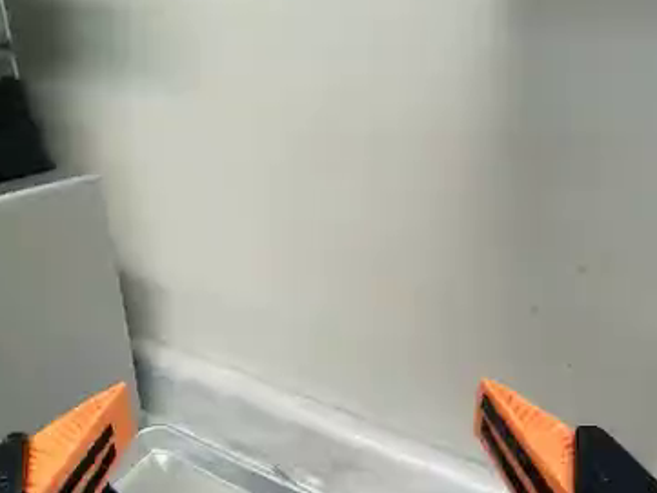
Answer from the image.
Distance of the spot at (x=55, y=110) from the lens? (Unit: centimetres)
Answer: 45.4 centimetres
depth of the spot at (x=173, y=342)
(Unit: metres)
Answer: 0.509 metres
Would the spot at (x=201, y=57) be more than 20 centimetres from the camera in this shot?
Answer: Yes
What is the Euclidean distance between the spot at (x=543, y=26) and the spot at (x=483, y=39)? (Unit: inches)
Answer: 1.3 inches
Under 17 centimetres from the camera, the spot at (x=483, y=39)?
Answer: No
